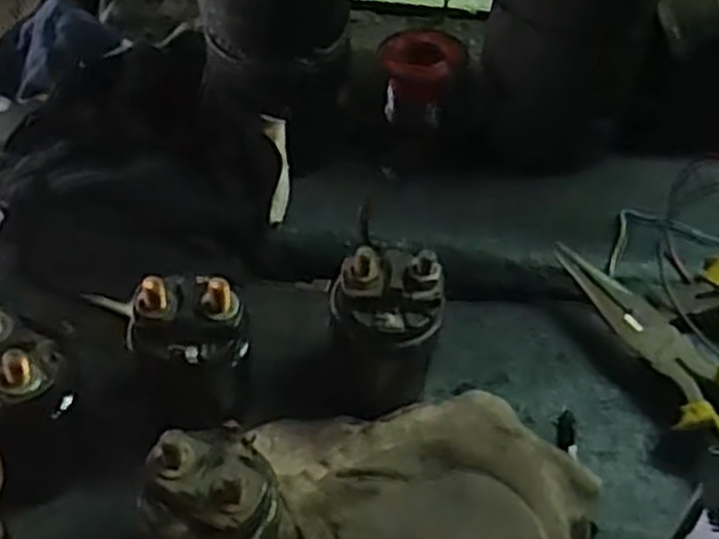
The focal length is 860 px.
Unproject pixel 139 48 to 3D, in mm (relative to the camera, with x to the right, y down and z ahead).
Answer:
(-130, -132, 505)

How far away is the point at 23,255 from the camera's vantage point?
438mm

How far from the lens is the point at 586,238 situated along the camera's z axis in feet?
1.616

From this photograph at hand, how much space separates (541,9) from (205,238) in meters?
0.219

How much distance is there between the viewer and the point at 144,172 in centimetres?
46.1

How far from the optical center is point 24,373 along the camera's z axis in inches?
12.28

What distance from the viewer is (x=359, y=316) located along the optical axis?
0.365 metres

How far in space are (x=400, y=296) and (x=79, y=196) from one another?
192 mm

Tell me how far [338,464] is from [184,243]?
15.1cm

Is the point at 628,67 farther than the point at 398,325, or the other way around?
the point at 628,67

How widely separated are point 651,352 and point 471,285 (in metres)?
0.114

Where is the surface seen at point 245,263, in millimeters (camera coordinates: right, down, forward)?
(-62, -4, 471)

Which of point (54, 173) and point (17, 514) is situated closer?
point (17, 514)

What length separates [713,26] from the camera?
0.484 m

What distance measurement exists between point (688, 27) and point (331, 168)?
22.4 centimetres

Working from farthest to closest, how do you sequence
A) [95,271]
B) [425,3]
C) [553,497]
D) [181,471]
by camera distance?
[425,3] > [95,271] > [553,497] > [181,471]

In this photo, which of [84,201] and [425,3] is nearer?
[84,201]

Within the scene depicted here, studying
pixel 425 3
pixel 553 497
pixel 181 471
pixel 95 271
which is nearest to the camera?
pixel 181 471

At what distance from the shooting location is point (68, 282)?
0.440 metres

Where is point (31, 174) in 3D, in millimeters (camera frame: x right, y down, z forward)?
(-179, -52, 468)

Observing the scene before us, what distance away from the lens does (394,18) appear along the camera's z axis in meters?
0.623

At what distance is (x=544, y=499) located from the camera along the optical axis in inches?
13.98

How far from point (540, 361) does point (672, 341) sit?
6.5 centimetres
